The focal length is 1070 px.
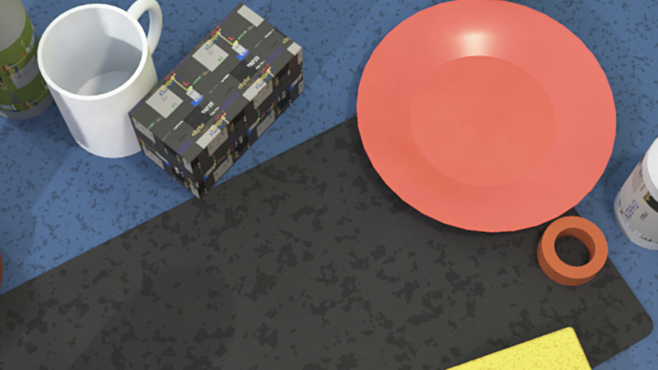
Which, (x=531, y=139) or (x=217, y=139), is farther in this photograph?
(x=531, y=139)

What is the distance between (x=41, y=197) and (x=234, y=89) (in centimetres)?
18.5

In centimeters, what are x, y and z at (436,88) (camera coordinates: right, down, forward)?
(8.9, -8.0, 89.3)

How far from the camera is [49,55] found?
2.655ft

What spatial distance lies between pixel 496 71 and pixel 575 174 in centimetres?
11.4

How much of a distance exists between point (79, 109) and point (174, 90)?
0.237 ft

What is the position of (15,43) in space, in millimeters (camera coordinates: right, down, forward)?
(-232, -105, 791)

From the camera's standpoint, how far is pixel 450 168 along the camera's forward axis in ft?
2.841

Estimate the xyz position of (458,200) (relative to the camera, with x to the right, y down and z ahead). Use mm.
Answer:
(103, 13, 847)

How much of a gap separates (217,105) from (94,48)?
0.416ft

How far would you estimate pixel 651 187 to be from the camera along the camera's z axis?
0.775 meters

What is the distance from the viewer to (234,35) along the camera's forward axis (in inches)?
32.60

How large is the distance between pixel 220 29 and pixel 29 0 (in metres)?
0.205

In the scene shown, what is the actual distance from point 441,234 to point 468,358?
0.100m

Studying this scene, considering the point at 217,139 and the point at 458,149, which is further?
the point at 458,149

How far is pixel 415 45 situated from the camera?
35.33 inches

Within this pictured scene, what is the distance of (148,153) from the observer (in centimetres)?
85.9

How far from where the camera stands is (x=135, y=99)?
80.3 cm

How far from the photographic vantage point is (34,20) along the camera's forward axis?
3.017 ft

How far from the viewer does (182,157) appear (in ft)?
2.592
